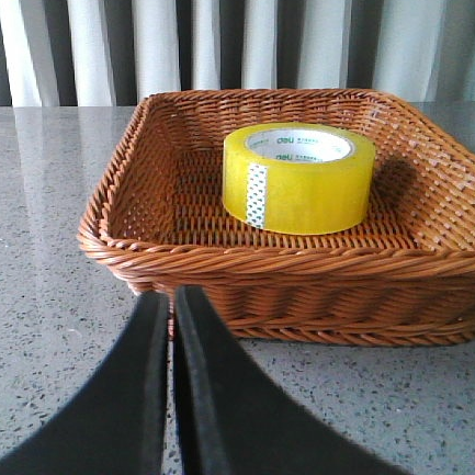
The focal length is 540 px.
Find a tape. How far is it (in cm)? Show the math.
Position in the image: (297, 178)
Edges: (222, 175), (370, 182)
Apparent size = √((370 - 222)² + (182 - 175)²) = 148 px
Real size ≈ 10.7 cm
Distance from the camera = focal length × real size / apparent size = 540 × 10.7 / 148 = 39.0 cm
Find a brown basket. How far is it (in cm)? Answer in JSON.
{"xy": [439, 255], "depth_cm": 24.6}
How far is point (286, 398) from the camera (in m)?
0.072
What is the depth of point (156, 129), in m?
0.505
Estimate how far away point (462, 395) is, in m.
0.257
